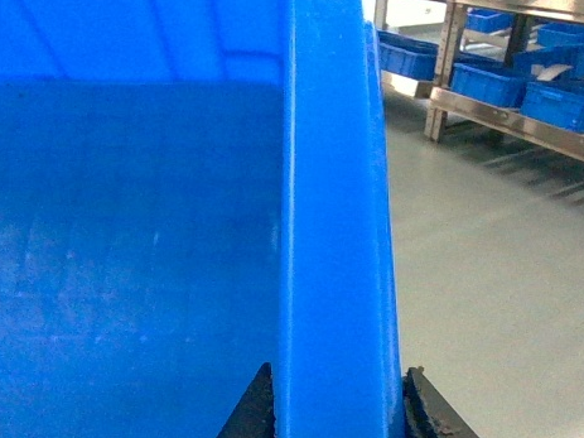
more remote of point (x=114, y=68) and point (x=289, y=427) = point (x=114, y=68)
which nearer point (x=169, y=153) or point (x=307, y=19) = point (x=307, y=19)
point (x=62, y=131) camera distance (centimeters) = 28.4
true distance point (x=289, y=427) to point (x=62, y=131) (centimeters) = 26.0
